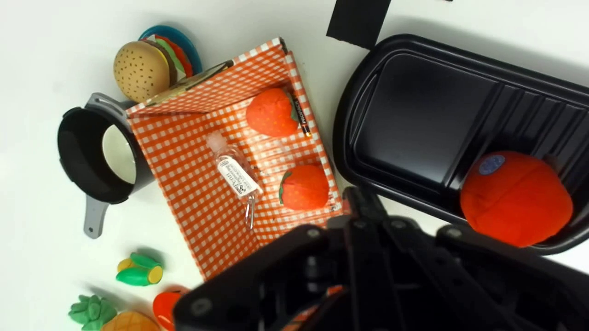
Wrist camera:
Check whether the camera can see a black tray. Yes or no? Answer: Yes
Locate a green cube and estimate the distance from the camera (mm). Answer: Can't see any green cube
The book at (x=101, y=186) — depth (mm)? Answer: Not found
